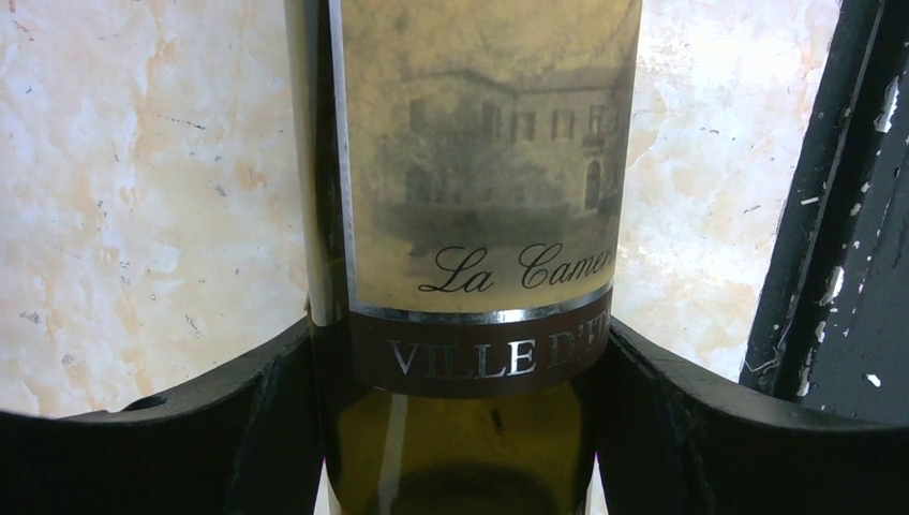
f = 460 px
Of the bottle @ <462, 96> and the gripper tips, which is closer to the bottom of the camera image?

The gripper tips are nearer the bottom of the camera image than the bottle @ <462, 96>.

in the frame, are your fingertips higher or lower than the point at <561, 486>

The fingertips are higher in the frame.

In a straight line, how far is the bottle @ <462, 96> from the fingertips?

9.0 centimetres in a straight line.

